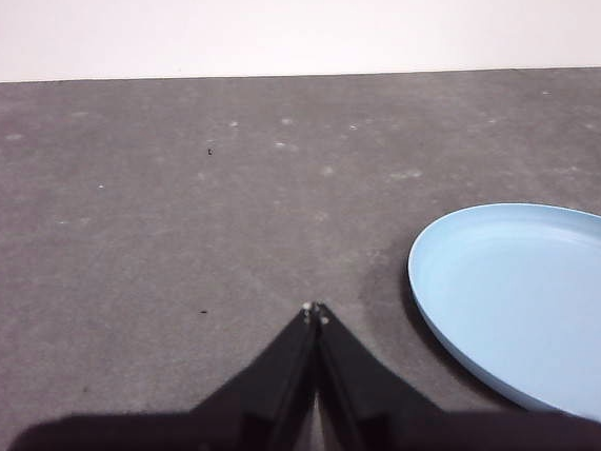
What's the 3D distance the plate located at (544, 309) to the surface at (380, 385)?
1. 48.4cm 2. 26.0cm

2

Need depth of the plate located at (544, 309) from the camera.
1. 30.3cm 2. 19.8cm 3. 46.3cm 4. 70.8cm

1

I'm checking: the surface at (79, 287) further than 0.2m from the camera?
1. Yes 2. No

1

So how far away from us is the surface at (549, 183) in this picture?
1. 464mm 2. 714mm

1

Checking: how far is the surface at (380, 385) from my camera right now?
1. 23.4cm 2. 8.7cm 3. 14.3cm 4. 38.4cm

2

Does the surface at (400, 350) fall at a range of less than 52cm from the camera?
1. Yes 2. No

1

